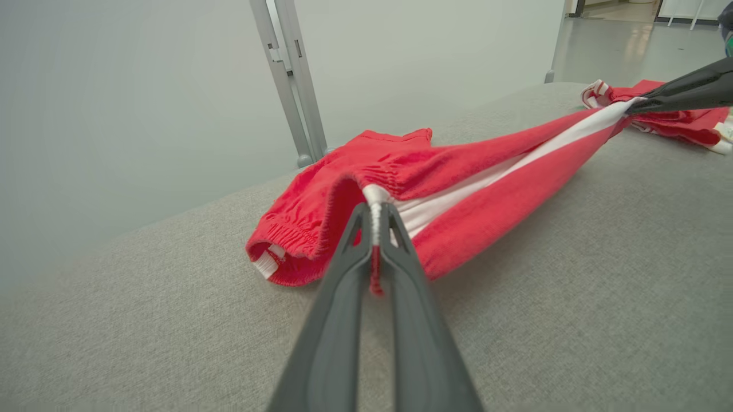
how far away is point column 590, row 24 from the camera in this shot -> about 128.1 in
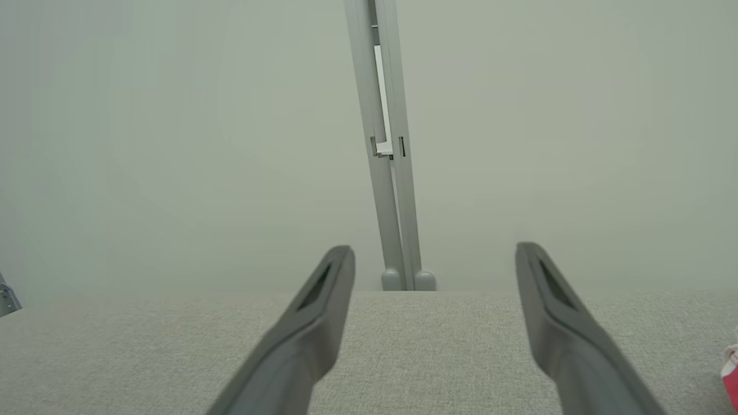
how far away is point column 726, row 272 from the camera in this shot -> about 24.9 in
